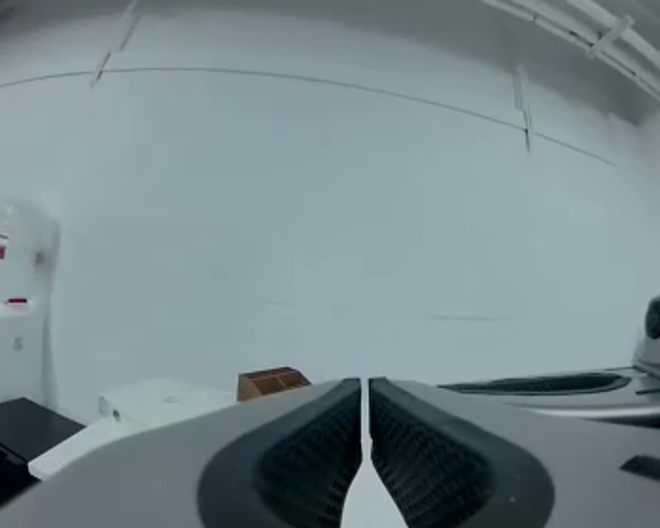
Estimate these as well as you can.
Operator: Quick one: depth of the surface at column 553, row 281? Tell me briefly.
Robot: The surface at column 553, row 281 lies at roughly 1.29 meters from the camera.
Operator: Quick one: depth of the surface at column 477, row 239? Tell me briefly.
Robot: The surface at column 477, row 239 lies at roughly 1.28 meters from the camera.
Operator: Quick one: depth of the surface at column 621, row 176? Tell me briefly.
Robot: The surface at column 621, row 176 lies at roughly 1.40 meters from the camera.
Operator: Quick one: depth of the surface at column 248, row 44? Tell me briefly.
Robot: The surface at column 248, row 44 lies at roughly 1.28 meters from the camera.
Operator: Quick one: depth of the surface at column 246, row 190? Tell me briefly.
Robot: The surface at column 246, row 190 lies at roughly 1.22 meters from the camera.
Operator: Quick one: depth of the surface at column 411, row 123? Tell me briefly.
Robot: The surface at column 411, row 123 lies at roughly 1.30 meters from the camera.
